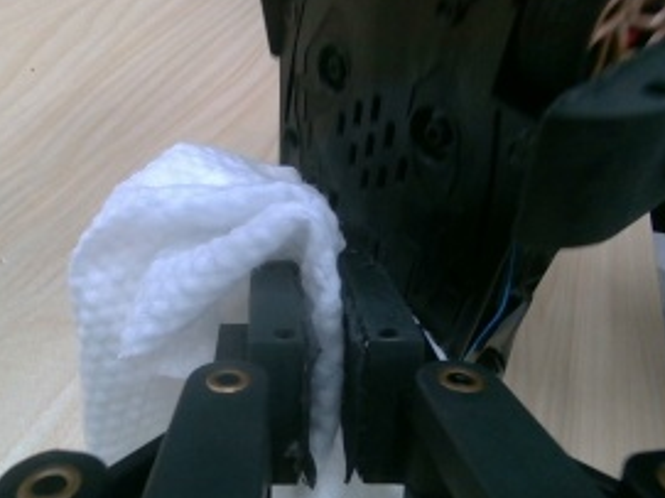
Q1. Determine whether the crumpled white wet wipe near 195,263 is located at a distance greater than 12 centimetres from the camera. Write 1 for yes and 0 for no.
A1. 0

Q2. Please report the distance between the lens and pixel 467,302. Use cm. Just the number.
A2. 10

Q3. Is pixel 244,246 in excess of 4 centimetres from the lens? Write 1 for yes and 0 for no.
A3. 1

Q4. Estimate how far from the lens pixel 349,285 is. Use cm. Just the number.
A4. 9

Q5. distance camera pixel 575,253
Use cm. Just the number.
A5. 32

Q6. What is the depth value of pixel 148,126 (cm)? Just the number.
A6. 26

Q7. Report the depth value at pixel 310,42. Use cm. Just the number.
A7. 11

